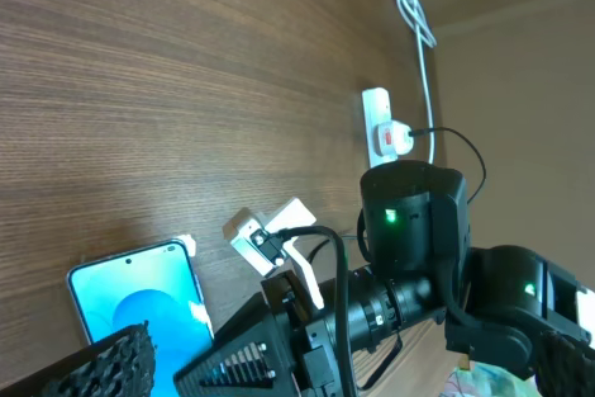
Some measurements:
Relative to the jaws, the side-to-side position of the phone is 5.7 in left.
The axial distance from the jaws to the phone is 5.8 in.
